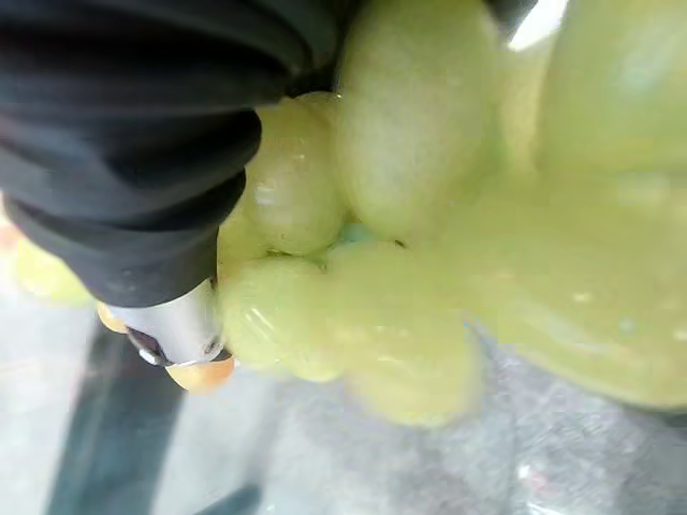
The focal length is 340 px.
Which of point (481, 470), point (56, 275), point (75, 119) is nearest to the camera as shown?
point (75, 119)

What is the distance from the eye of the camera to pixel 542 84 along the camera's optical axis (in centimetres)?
6.6

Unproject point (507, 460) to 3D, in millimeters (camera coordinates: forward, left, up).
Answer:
(158, -83, -87)

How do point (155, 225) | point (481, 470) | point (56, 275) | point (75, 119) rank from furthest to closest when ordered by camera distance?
point (481, 470) → point (56, 275) → point (155, 225) → point (75, 119)

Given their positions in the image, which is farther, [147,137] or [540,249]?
[540,249]

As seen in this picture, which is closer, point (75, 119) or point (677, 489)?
point (75, 119)

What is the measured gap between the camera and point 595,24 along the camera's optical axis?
0.053m

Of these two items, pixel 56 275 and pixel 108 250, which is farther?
pixel 56 275

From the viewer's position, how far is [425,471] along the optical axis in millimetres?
169

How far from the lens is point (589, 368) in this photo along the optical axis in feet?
0.221

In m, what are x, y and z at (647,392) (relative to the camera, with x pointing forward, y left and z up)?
(0.061, -0.058, -0.022)

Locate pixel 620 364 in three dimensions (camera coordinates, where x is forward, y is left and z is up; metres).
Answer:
(0.063, -0.055, -0.017)

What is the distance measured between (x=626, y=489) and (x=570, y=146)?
14.9 centimetres

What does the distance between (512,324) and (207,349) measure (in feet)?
0.272

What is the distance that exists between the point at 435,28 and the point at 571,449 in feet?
0.560

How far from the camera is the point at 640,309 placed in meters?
0.061

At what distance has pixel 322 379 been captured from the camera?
90 millimetres

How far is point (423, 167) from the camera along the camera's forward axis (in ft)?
0.250

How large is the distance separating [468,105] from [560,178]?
25 millimetres

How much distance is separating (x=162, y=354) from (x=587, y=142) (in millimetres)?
117

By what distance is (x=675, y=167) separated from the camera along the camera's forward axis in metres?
0.053

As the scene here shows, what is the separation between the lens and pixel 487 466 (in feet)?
0.525
